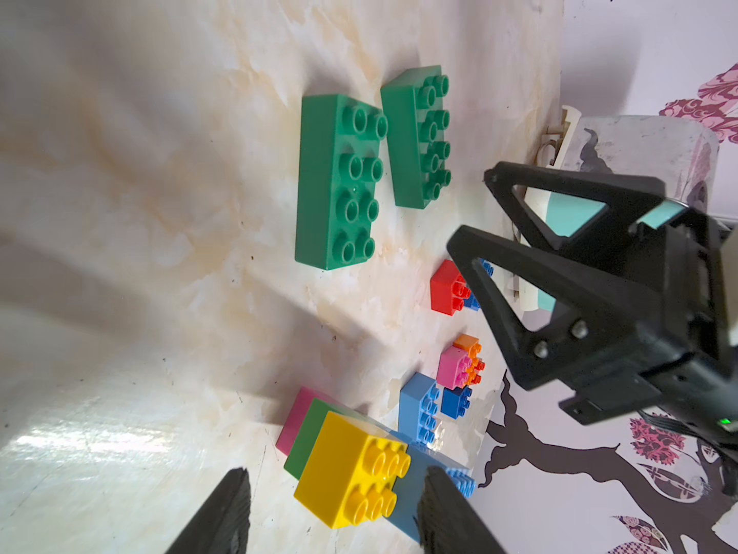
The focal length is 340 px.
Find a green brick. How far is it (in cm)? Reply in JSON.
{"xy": [343, 126], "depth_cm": 13.0}
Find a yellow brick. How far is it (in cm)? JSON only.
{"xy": [356, 462], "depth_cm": 12.1}
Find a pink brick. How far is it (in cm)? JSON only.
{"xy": [452, 368], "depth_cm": 34.5}
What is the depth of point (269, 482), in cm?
17.6
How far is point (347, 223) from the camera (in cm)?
14.2
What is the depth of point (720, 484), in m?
0.584
